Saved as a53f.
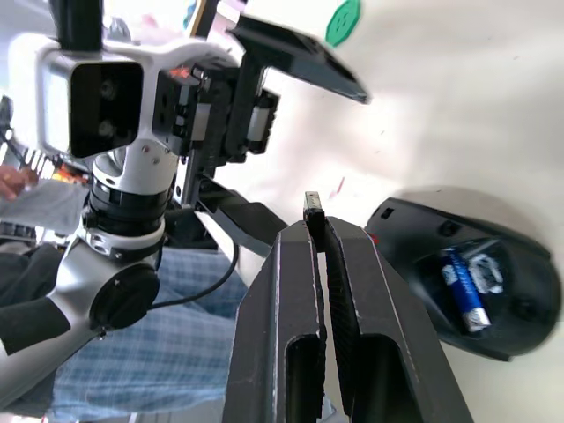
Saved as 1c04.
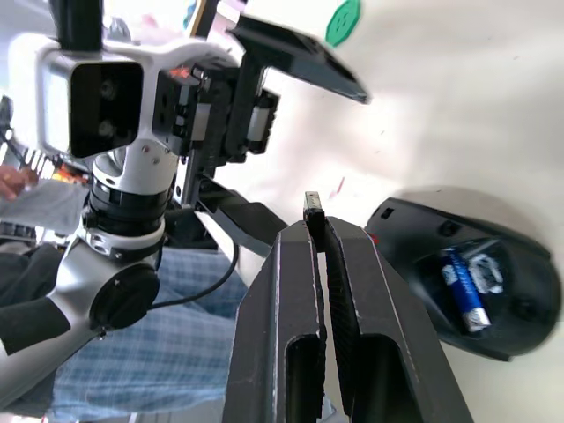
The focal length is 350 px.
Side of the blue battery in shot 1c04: right.
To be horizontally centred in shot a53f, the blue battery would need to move left.
